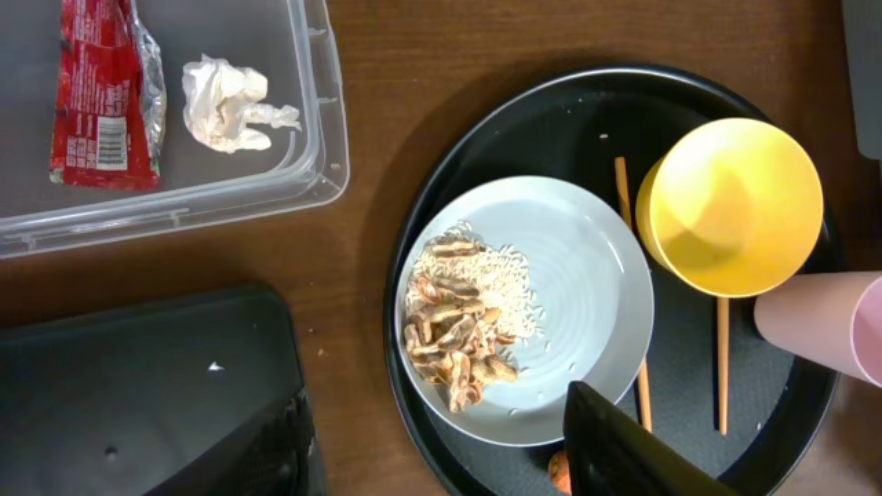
In the eye-in-hand camera, the up/down gap between the gripper's aim and the crumpled white tissue seen at <236, 106> is 32 mm up.
To point right at the red snack wrapper seen at <95, 95>, I need to shift 206 mm to the left and 38 mm up.
Measured sideways from the fingers, the position of the crumpled white tissue seen at <236, 106> is 123 mm to the left.
Only counting the approach direction, the crumpled white tissue seen at <236, 106> is forward of the fingertip plane by 206 mm.
